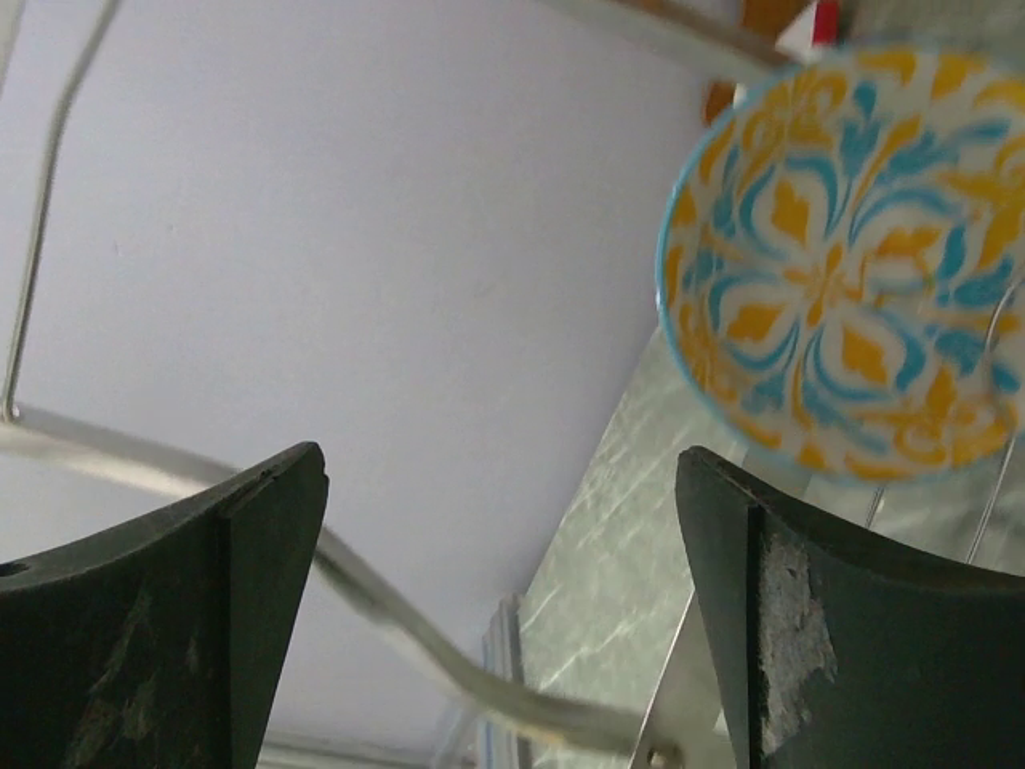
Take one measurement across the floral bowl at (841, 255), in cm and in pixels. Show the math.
Actual size ~ 11.9 cm
Opposite edges: (840, 52), (840, 475)
Size in the image = 475 - 52 = 423 px
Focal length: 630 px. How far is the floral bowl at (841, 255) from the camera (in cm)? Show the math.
Depth = focal length * actual size / size in the image = 630 * 11.9 / 423 = 17.7 cm
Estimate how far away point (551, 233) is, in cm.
54.6
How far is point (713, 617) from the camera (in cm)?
11.9
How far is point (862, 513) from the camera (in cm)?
27.5
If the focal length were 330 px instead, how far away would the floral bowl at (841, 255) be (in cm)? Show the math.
Depth = focal length * actual size / size in the image = 330 * 11.9 / 423 = 9.3 cm
